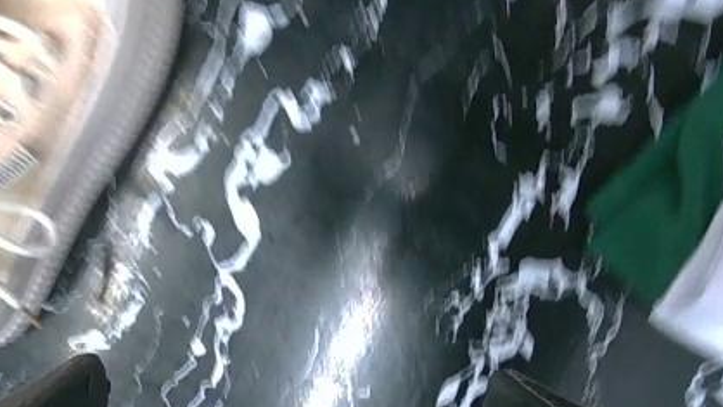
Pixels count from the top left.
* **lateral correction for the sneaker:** 10.6cm to the left
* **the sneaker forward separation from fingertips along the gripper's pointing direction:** 17.1cm
